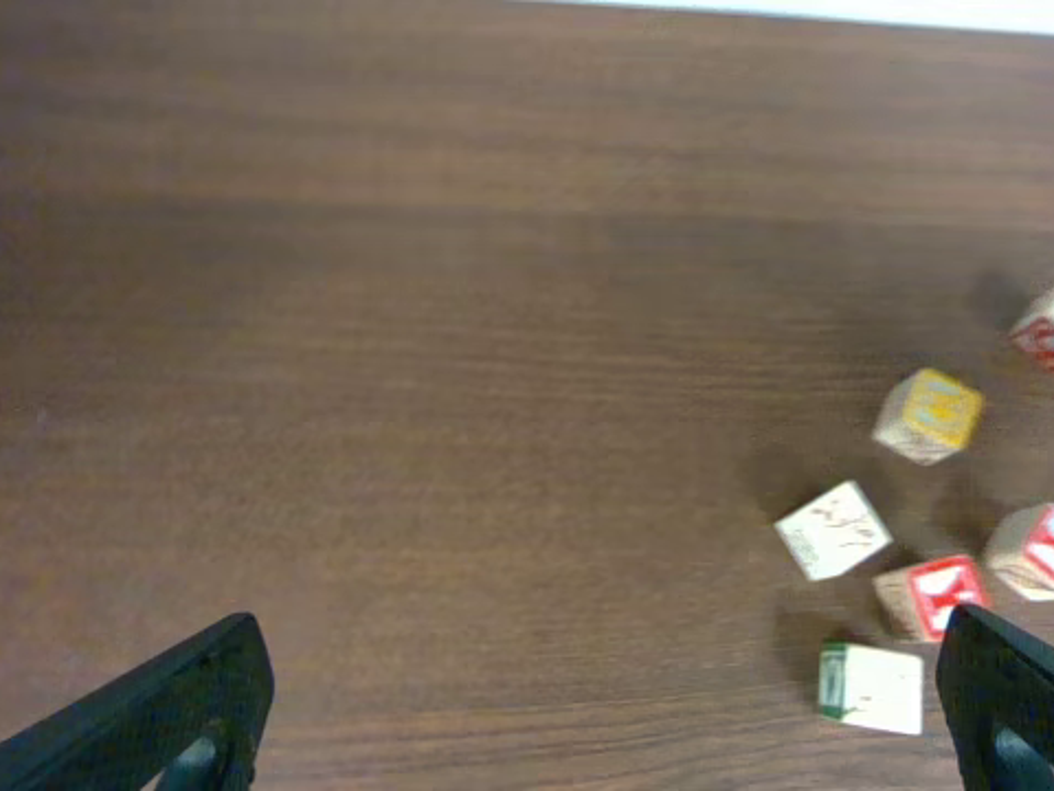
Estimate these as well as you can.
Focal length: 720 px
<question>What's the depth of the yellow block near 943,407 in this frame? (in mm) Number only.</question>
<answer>326</answer>
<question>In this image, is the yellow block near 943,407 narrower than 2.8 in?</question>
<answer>Yes.</answer>
